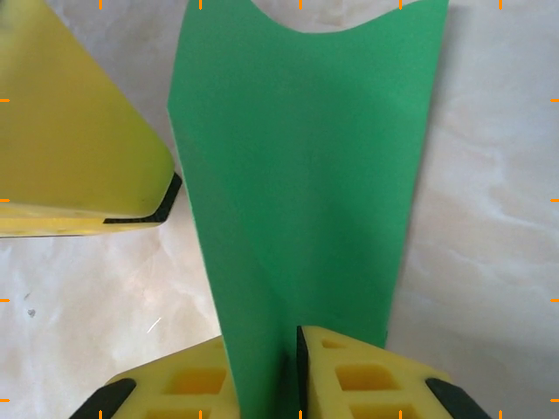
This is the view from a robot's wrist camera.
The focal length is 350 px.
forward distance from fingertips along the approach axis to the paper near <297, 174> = 36 millimetres
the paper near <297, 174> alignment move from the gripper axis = 5 millimetres to the right, 36 millimetres up
